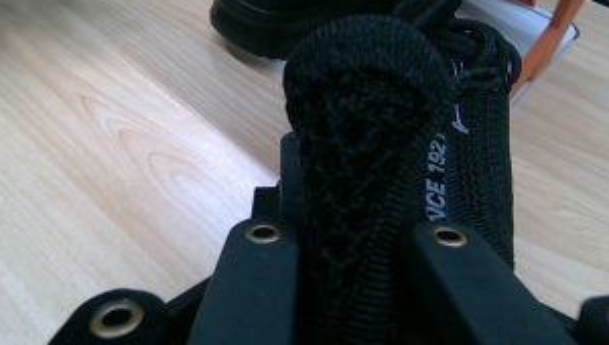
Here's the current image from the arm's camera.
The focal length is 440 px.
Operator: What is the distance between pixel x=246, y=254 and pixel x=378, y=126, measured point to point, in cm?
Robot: Around 3.2 centimeters.
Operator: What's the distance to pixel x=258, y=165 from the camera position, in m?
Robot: Roughly 0.290 meters.
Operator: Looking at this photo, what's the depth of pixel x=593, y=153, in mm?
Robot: Roughly 332 millimeters.
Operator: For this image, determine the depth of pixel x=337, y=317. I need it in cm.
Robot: It's about 8.0 centimeters away.
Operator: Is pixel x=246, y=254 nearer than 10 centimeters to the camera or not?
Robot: Yes
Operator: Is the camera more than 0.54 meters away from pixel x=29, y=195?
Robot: No
